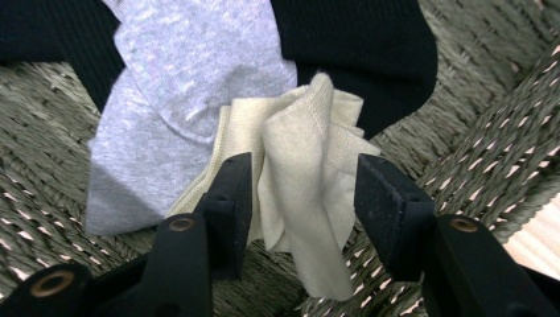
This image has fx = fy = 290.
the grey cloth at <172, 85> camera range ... 12.8 cm
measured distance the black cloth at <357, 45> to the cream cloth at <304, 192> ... 9.4 cm
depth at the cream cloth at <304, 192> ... 9.3 cm
